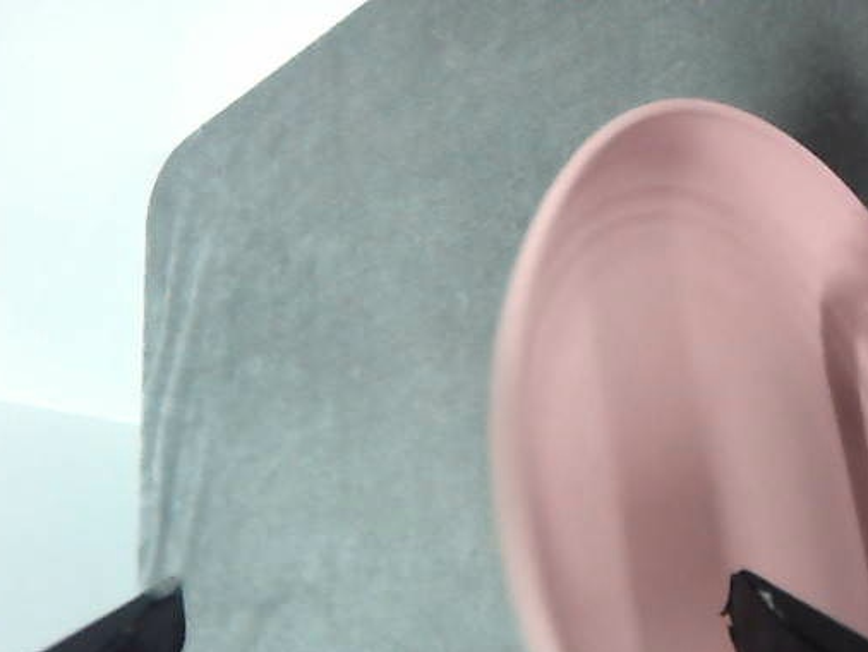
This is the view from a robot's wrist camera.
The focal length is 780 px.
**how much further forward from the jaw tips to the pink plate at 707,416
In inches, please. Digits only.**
4.0

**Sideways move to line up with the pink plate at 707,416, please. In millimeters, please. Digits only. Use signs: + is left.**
-69

